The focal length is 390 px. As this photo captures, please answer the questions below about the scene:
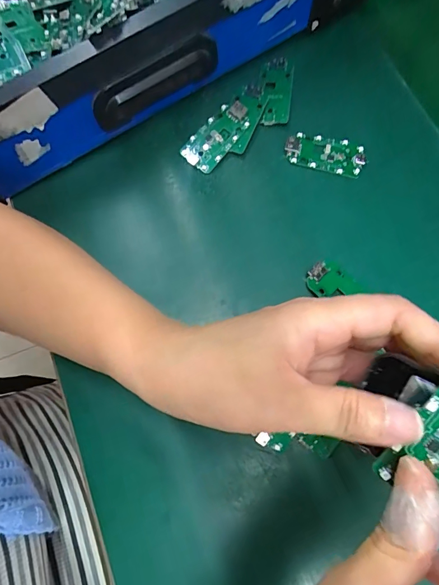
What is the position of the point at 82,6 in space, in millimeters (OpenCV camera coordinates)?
(-110, -230, 313)

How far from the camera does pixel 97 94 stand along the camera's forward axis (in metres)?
0.274

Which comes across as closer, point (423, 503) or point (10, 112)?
point (423, 503)

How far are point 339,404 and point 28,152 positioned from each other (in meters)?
0.272

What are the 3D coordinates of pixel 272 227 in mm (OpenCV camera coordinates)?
(40, -50, 298)

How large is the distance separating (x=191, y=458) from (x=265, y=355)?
0.437 ft

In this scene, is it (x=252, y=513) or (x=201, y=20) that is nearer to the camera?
(x=252, y=513)

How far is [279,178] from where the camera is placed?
0.313 metres

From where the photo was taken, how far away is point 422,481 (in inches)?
5.39

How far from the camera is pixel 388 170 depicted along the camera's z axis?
311mm

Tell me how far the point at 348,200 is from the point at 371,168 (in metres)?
0.035

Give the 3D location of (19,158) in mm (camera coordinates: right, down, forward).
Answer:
(-146, -98, 283)

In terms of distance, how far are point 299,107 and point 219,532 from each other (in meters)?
0.325

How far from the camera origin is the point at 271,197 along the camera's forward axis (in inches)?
12.04

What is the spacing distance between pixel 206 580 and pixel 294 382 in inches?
6.53

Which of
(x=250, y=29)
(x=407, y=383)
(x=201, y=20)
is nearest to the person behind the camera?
(x=407, y=383)

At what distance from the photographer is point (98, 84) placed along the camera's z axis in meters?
0.269

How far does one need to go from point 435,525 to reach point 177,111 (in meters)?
0.320

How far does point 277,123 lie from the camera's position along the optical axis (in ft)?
1.071

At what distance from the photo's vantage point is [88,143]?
0.309 meters

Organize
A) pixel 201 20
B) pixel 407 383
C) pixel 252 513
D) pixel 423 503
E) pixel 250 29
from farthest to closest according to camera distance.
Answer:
pixel 250 29 → pixel 201 20 → pixel 252 513 → pixel 407 383 → pixel 423 503

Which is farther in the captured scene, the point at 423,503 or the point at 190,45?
the point at 190,45

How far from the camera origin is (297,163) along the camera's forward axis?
0.317 metres
